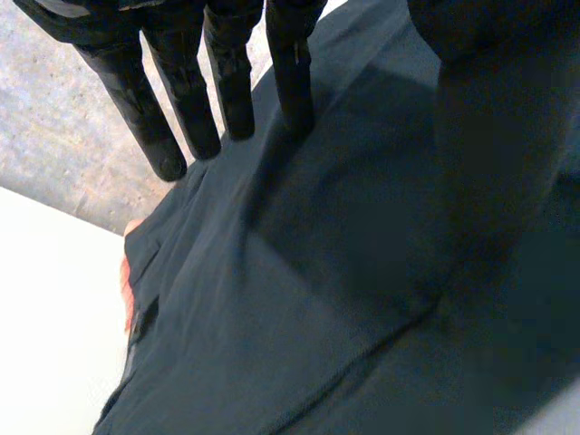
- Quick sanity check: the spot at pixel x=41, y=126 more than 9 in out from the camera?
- Yep.
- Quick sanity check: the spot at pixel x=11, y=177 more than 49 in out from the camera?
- Nope.
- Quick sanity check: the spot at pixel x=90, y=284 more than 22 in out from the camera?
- Nope.
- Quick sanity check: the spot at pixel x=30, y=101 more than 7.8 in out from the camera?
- Yep.
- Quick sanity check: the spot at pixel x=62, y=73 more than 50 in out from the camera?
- Nope.
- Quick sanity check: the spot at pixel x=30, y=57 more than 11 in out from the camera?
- Yep.
